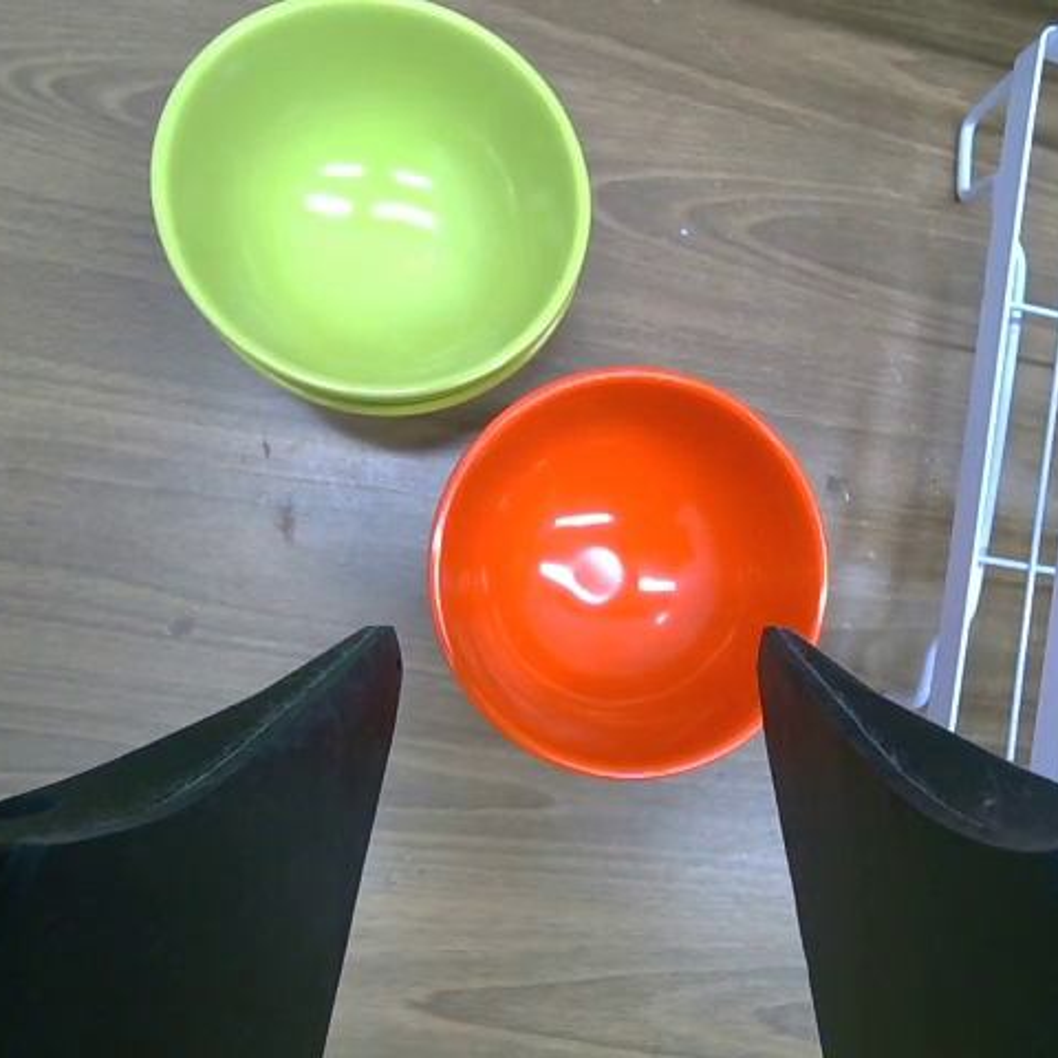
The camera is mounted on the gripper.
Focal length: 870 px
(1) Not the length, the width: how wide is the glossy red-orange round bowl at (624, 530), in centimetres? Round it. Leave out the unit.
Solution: 11
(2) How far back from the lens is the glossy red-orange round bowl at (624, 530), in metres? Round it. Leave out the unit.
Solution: 0.27
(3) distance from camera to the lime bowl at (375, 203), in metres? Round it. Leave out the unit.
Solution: 0.26
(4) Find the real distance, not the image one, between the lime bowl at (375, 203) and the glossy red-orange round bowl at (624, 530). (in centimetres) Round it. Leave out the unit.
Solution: 12
